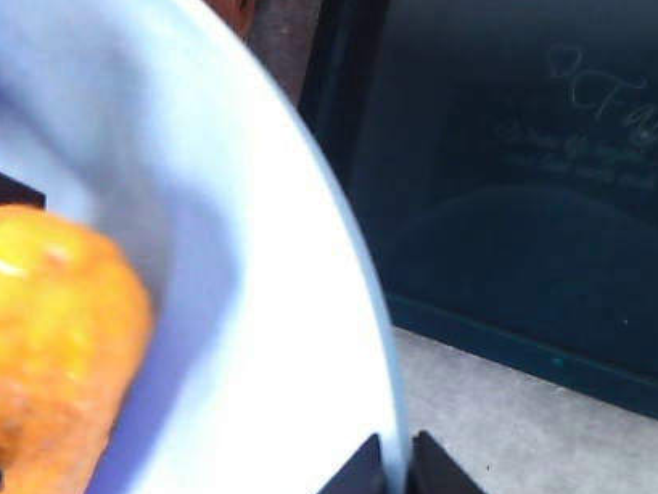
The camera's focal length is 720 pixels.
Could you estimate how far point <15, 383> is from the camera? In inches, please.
5.2 inches

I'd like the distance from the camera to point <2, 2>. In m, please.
0.140 metres

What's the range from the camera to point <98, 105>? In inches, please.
5.7 inches

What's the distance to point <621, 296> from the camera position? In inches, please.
8.4 inches

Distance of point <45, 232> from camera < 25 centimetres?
Yes

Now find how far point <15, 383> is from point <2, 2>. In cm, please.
6.9 centimetres

